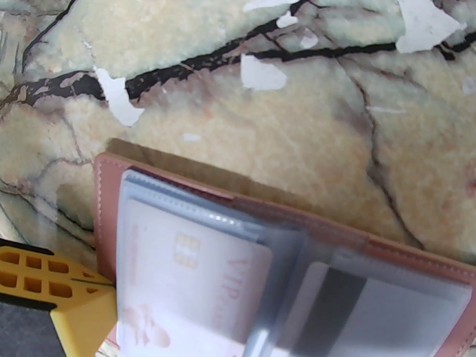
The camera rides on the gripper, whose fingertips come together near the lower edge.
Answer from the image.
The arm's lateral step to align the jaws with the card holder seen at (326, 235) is 0.028 meters to the right.
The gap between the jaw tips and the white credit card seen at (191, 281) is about 0.028 meters.
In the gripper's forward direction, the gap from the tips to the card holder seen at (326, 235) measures 0.018 meters.
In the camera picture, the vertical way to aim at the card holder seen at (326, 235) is up.
